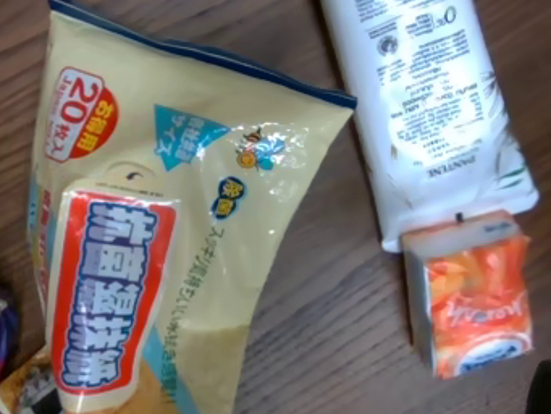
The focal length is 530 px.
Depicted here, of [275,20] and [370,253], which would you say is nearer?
[275,20]

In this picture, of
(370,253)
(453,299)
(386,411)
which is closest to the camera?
(453,299)

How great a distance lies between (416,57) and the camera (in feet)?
0.701

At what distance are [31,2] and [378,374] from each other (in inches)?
9.99

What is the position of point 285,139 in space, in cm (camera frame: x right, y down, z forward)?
(0.3, -2.6, 20.3)

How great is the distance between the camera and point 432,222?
0.825 feet

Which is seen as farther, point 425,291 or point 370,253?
point 370,253

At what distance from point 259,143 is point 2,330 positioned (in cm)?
14.7

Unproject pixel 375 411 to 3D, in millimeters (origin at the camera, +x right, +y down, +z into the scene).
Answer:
(56, 115, 299)

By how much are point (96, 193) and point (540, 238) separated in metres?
0.222

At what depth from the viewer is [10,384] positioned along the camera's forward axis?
246 millimetres

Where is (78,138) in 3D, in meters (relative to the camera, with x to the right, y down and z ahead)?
(-0.079, -0.027, 0.205)

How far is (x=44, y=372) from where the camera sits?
0.798 feet

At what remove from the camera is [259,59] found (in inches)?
9.42

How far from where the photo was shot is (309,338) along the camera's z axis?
0.282 m

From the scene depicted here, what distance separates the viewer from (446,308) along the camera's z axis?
249 mm

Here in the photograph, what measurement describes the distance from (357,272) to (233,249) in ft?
0.252

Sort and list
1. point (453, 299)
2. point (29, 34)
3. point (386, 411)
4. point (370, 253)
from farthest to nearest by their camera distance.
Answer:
point (386, 411)
point (370, 253)
point (453, 299)
point (29, 34)

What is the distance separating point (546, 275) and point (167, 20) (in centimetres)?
23.2

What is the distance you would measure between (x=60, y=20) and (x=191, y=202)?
9.7 cm

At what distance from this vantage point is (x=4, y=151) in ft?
0.779

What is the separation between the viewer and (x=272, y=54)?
23.9 cm
